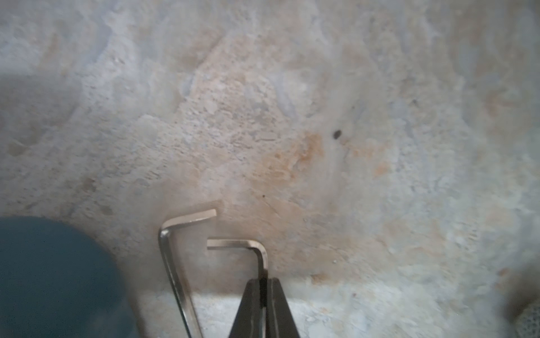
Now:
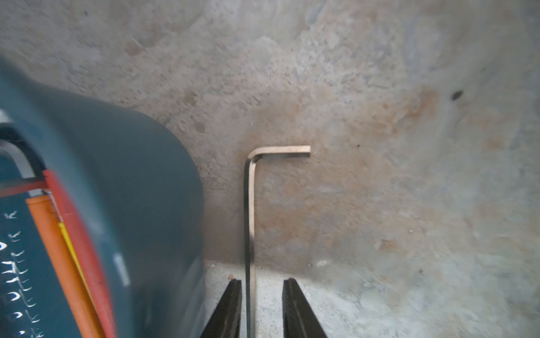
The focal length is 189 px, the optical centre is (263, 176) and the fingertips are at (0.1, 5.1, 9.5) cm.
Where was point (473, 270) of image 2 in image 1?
[399, 282]
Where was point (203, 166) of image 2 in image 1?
[121, 246]
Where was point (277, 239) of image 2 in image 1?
[213, 298]
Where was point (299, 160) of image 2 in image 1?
[212, 221]
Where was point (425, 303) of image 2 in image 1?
[368, 322]
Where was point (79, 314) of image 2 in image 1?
out of view
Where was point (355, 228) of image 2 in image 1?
[283, 270]
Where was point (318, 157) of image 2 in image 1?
[230, 214]
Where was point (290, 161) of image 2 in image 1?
[204, 223]
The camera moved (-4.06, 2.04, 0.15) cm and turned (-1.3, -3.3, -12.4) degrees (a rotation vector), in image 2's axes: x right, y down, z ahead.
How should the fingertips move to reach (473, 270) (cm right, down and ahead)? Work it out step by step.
Same point in image 1: (399, 282)
Lens distortion: small
Corrected for the turn = (399, 282) rotated by (1.3, 3.3, 12.4) degrees = (387, 309)
Disparity in x = 387 - 473 = -86 px
Pixels from centre = 387 - 263 = 124 px
Depth = (focal length · move right - pixels from centre · move ahead) / disparity = (189 · (-4.06) - 124 · 0.15) / (-86) = (-767.34 - 18.6) / (-86) = -785.94 / (-86) = 9.1 cm
Right of the camera ≈ 10.2 cm
Down from the camera ≈ 4.2 cm
From the fingertips = (right, down, depth) - fingertips = (10.2, 4.2, 9.1) - (0.1, 5.1, 9.5) = (10.1, -0.9, -0.4) cm
Between the fingers? no
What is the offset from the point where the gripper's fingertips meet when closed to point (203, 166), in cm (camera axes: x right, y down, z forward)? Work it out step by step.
Same point in image 1: (121, 246)
Lens distortion: small
Corrected for the turn = (121, 246) rotated by (1.3, 3.3, 12.4) degrees = (128, 209)
Disparity in x = 128 - 203 = -75 px
Pixels from centre = 128 - 263 = -135 px
Depth = (focal length · move right - pixels from centre · move ahead) / disparity = (189 · (-4.06) - (-135) · 0.15) / (-75) = (-767.34 - (-20.25)) / (-75) = -747.09 / (-75) = 10.0 cm
Right of the camera = (x - centre x) · depth / focal length = (203 - 263) · 10.0 / 189 = -3.2 cm
Down from the camera = (y - centre y) · depth / focal length = (166 - 176) · 10.0 / 189 = -0.5 cm
From the fingertips = (right, down, depth) - fingertips = (-3.2, -0.5, 10.0) - (0.1, 5.1, 9.5) = (-3.3, -5.6, 0.5) cm
Between the fingers? no
